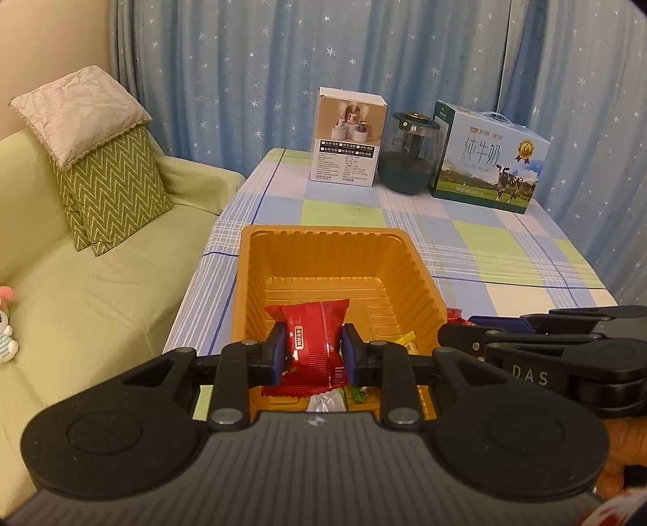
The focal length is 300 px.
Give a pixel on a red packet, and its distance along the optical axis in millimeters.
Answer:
(313, 344), 136 millimeters

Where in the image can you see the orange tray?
(259, 279)

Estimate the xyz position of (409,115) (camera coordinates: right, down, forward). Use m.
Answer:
(0.187, -0.283, 0.546)

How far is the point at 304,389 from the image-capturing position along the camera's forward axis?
13.2 cm

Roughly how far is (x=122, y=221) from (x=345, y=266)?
0.86 m

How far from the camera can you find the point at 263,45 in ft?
2.58

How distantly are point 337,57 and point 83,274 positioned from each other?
1.03 m

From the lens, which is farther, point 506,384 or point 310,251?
point 310,251

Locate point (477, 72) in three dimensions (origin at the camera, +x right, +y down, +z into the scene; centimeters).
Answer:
(41.0, -46.6, 58.5)

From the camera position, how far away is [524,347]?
4.39 inches

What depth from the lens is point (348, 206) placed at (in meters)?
0.55

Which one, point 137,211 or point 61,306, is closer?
point 61,306

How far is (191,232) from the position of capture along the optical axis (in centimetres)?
96.9

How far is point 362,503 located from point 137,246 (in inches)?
41.06

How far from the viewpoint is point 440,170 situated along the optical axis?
1.934 ft

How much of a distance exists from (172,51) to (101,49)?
418 mm

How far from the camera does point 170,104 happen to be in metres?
1.05

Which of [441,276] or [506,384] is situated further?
[441,276]

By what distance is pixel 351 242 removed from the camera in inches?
14.94
